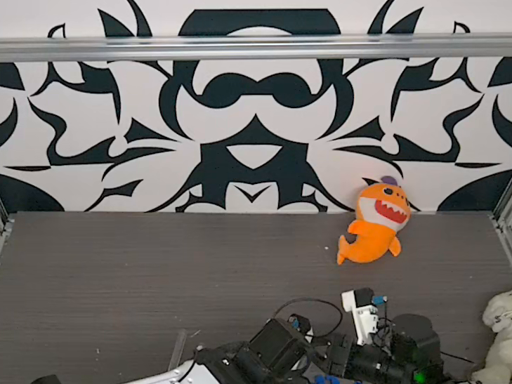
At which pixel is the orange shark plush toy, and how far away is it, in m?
(382, 210), 1.142 m
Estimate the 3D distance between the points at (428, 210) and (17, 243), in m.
0.977
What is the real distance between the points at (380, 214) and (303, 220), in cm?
19.0
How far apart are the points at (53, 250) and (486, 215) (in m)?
1.022
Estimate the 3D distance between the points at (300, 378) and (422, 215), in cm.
69.1
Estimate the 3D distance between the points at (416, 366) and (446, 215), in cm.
64.8
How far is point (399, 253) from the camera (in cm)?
117.0
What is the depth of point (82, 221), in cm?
126.8
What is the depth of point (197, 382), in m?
0.589
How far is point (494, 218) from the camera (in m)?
1.273
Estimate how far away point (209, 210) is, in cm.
128.4
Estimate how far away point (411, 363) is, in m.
0.746
